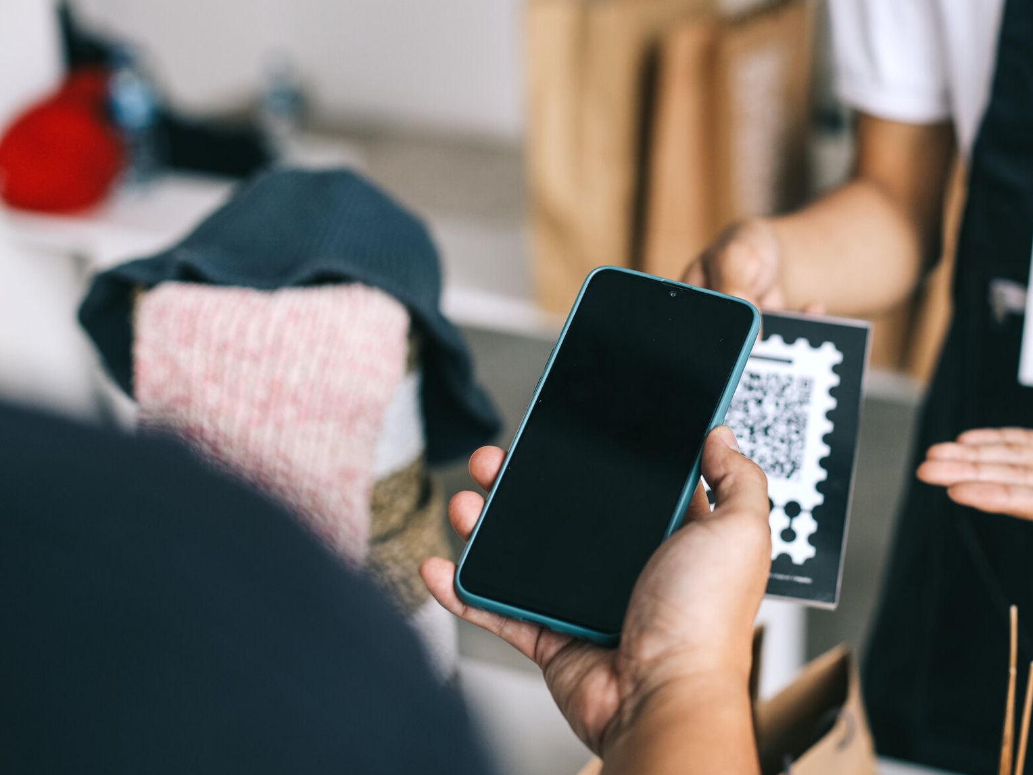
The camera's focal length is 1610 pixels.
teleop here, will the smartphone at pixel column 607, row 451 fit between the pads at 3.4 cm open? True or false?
False
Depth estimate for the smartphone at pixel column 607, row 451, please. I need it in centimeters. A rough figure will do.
About 68 cm
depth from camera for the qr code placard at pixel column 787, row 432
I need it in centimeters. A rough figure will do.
About 75 cm
